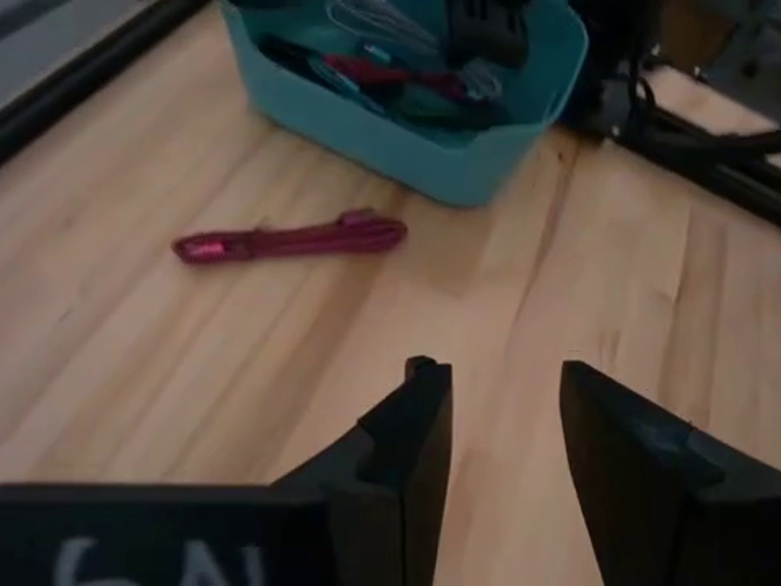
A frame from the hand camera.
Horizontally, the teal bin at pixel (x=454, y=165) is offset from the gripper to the left.
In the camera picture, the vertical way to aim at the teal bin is up.
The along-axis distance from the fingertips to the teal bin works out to 32.0 centimetres.
